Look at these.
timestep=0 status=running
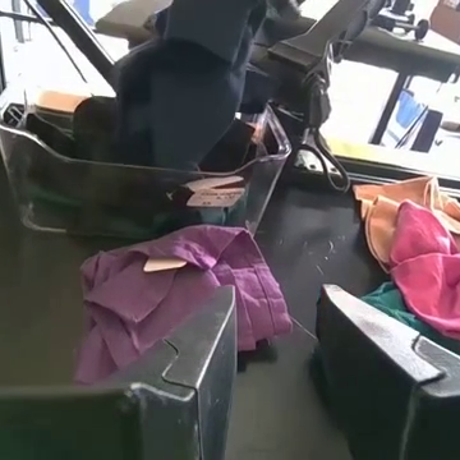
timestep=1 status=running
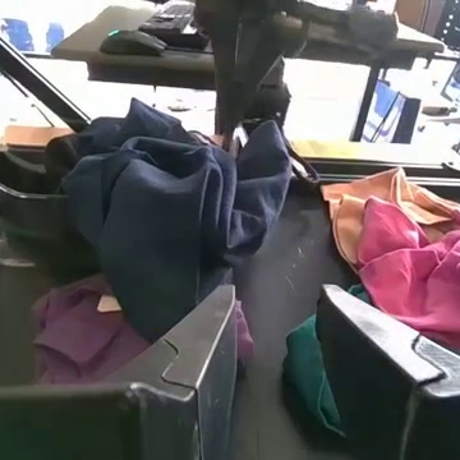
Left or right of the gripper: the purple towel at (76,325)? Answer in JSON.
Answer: {"value": "left"}
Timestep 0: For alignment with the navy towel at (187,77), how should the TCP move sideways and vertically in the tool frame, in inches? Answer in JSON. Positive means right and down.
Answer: {"right_in": -2.1, "down_in": -2.1}
